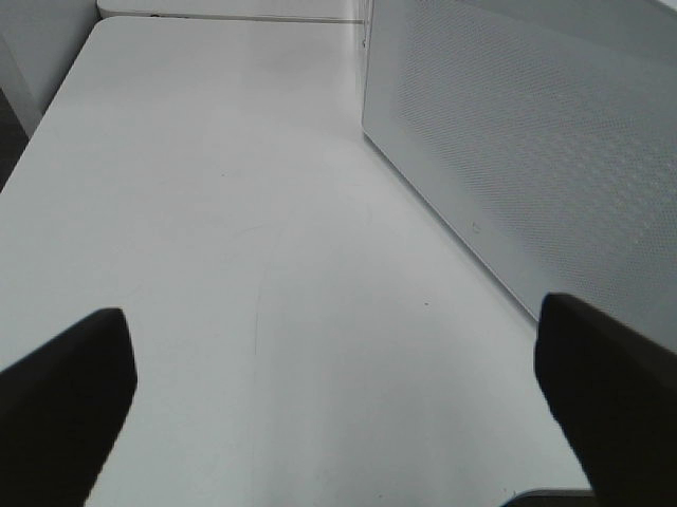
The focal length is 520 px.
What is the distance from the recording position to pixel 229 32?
0.674 meters

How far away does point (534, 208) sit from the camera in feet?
1.182

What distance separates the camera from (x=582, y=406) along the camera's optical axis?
0.343 feet

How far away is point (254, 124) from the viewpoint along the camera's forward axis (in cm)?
55.8

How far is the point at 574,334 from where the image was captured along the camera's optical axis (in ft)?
0.346

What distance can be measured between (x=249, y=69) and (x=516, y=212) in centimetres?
38.2

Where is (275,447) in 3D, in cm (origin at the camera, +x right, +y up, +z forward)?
(-4.0, -14.3, 34.6)

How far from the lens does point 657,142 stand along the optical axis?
26.4 centimetres

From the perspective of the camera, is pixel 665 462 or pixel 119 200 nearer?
pixel 665 462

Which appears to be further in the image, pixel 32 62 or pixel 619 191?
pixel 32 62

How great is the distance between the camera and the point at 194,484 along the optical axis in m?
0.330

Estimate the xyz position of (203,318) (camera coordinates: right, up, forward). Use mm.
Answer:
(-103, -68, 405)

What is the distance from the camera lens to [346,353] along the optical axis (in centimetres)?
39.0

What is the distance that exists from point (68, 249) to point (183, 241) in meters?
0.094

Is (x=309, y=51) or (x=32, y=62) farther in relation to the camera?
(x=309, y=51)

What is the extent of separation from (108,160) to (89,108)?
9.0 centimetres

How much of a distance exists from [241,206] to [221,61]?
240mm

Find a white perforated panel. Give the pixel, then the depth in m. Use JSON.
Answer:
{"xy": [529, 157], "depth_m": 0.347}
